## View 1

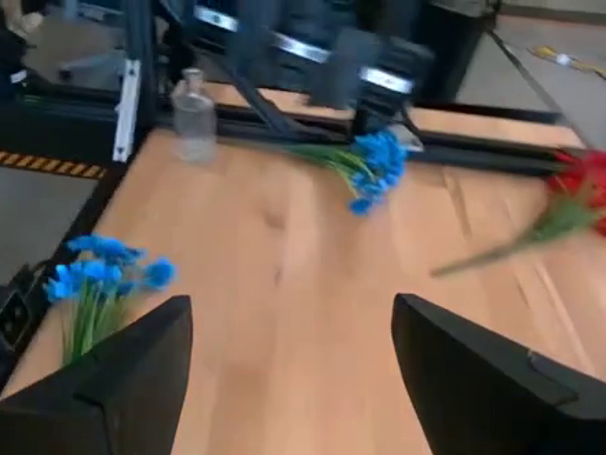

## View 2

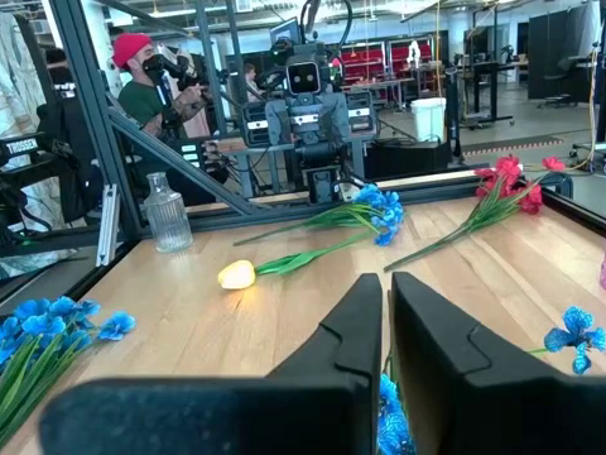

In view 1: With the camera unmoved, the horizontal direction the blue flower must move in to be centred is right.
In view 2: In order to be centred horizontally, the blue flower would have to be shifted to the right.
